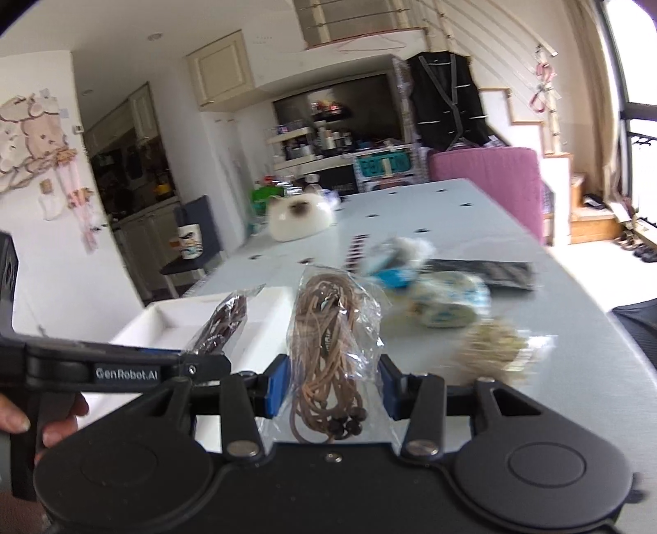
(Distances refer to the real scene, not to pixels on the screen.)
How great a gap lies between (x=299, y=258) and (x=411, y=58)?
165.7 cm

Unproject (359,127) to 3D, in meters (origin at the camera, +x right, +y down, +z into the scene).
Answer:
(0.197, -1.212, 2.129)

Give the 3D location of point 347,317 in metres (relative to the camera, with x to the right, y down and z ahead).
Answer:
(0.007, 0.018, 0.170)

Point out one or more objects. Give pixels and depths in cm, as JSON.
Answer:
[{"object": "straw-coloured bag", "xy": [493, 348], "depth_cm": 23.6}, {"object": "flat dark packet", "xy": [489, 271], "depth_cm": 39.8}]

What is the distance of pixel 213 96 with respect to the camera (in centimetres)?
175.5

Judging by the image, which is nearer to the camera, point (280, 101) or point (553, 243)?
point (553, 243)

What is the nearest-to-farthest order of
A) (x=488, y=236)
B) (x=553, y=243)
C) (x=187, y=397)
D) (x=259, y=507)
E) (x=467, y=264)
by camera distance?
(x=259, y=507), (x=187, y=397), (x=467, y=264), (x=488, y=236), (x=553, y=243)

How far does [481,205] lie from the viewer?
686 millimetres

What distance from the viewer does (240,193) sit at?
7.697 feet

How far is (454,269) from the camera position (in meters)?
0.42

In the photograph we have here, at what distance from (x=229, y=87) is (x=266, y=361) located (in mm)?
2119

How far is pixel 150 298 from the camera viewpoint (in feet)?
8.91

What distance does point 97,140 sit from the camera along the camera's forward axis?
207.1 cm

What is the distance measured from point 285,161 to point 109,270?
1.41 meters

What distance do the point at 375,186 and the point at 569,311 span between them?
1780 mm

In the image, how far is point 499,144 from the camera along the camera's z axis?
1.61 metres

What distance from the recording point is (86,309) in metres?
1.02

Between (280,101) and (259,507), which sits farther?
(280,101)
